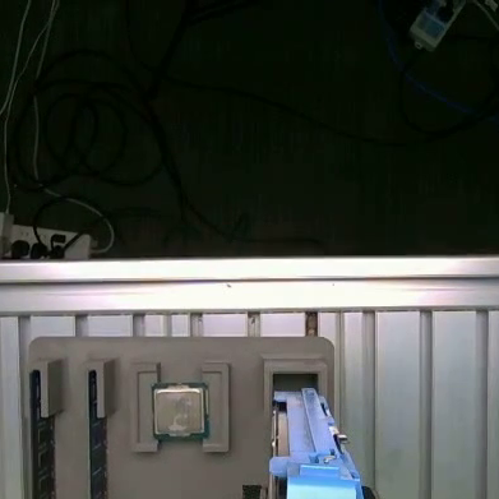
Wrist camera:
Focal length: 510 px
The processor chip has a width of 3.5 cm.
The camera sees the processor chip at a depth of 33.1 cm.
